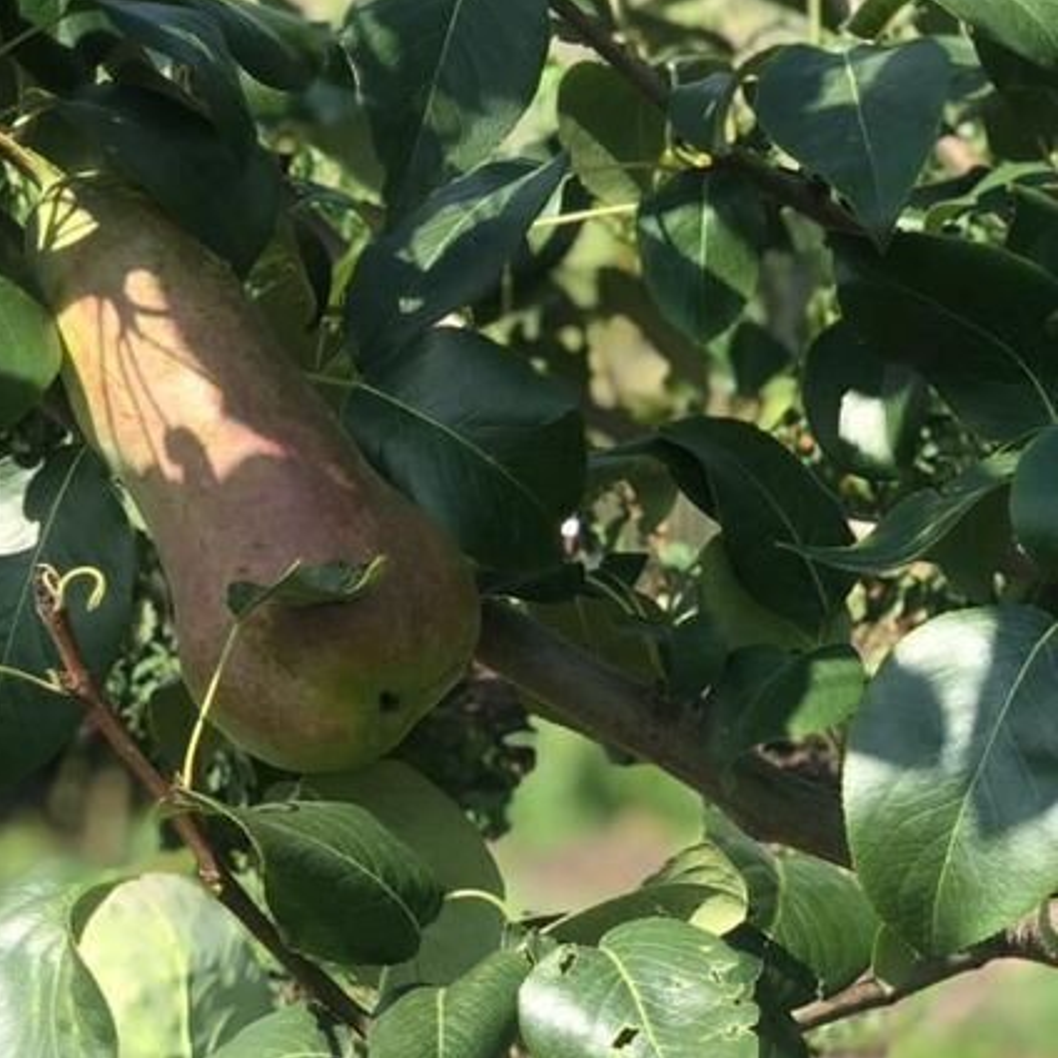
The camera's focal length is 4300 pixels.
distance from the green leaf at pixel <8, 617> to the thin twig at pixel <180, 814> is roughly 69 mm
The depth at the green leaf at pixel <8, 617> is 850 mm.
The straight-line distance between the unripe green pear at pixel <250, 492> and the thick tree limb at pixel <660, 734> is 103 mm.
The distance from the camera to the unripe green pear is 806 mm.
The camera sees the leaf with holes at pixel <657, 1046> at a depth of 749 mm.
